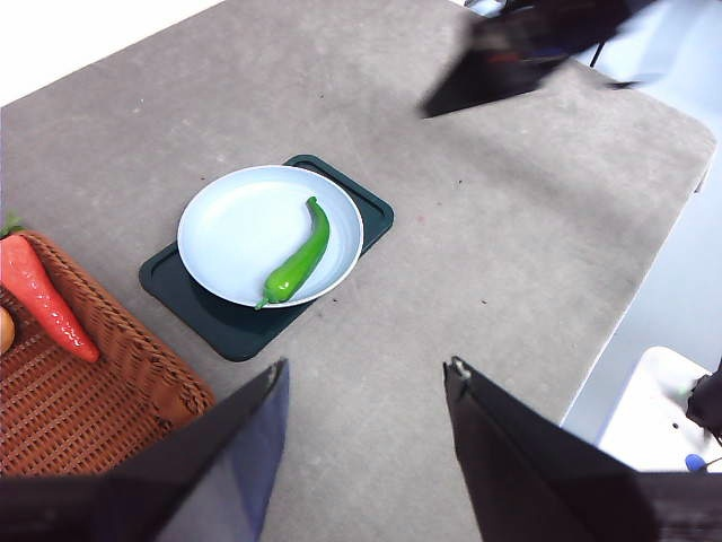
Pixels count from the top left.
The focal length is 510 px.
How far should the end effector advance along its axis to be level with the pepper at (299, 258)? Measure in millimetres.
410 mm or so.
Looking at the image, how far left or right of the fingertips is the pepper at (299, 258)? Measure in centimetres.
8 cm left or so.
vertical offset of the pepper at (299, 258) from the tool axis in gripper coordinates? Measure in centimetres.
Move the gripper 11 cm down.
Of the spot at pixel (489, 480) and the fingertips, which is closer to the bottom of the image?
The spot at pixel (489, 480) is closer to the bottom edge than the fingertips.
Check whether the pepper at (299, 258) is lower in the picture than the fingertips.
No.
